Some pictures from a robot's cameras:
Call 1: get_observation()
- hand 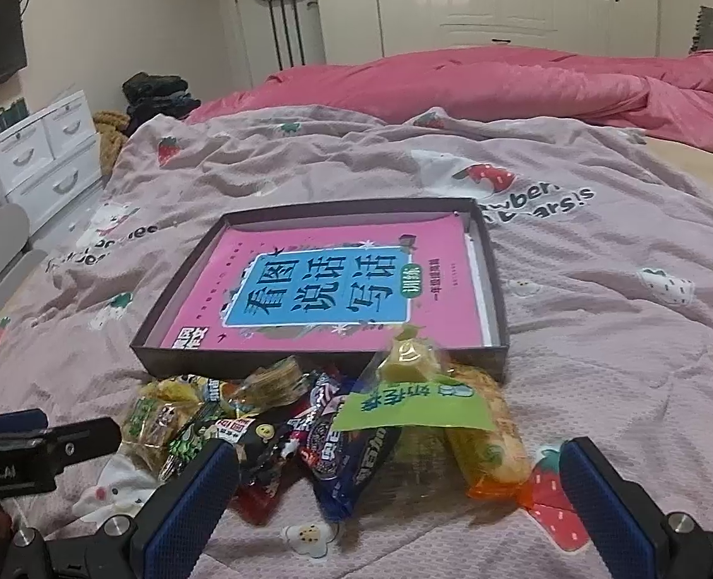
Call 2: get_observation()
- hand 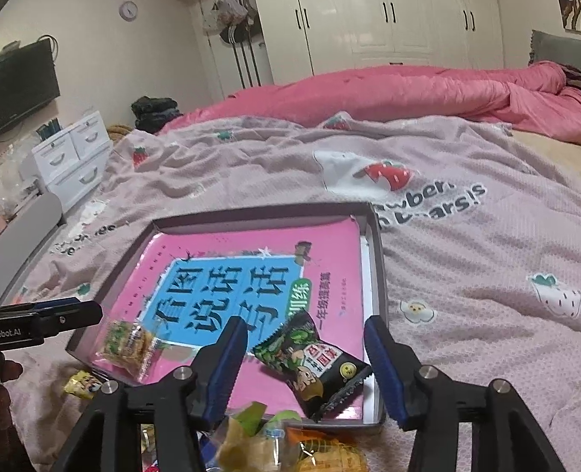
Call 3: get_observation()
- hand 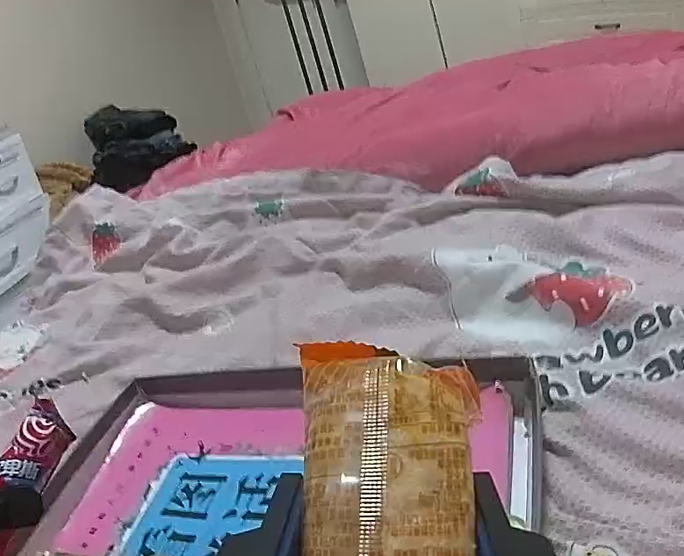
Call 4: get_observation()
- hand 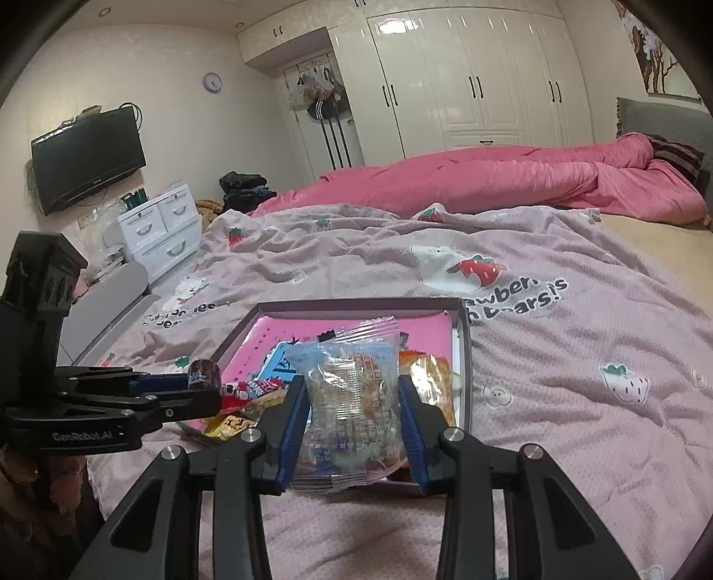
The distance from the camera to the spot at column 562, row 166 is five hundred sixty-six millimetres.
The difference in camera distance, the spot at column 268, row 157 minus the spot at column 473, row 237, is two thousand seventy-three millimetres.
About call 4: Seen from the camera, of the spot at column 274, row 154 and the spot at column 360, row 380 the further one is the spot at column 274, row 154.
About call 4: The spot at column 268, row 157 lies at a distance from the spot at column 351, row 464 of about three thousand one hundred millimetres.
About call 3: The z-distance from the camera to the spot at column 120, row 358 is four hundred eighty-two millimetres.
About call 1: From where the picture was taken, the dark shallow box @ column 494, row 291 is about two hundred ninety-six millimetres away.
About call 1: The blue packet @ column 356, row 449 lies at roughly one hundred eighty-four millimetres from the camera.
